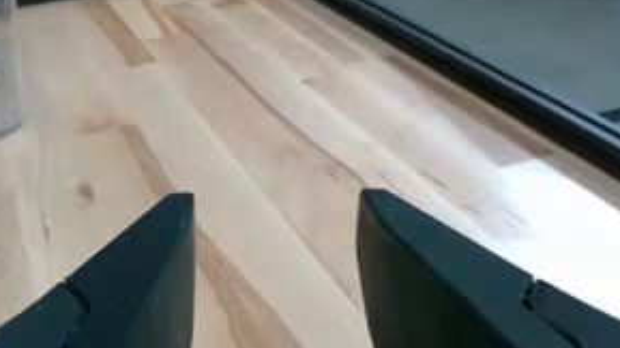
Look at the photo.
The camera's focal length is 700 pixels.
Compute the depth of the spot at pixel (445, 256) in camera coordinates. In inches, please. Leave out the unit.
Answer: 3.4
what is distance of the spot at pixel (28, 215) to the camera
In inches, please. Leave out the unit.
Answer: 14.8
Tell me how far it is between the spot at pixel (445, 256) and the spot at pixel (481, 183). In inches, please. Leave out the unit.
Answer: 13.3
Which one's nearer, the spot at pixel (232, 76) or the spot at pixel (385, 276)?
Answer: spot at pixel (385, 276)
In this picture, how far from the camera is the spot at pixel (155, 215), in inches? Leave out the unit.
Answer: 3.8
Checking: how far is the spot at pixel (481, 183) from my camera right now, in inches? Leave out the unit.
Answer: 16.3
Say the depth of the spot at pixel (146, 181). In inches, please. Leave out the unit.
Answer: 16.1
